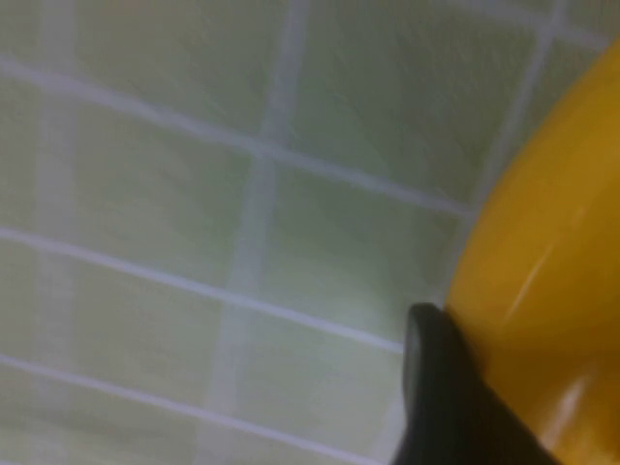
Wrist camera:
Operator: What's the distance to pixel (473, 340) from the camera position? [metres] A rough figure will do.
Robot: 0.11 metres
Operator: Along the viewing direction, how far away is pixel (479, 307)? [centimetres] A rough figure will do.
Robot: 11 centimetres
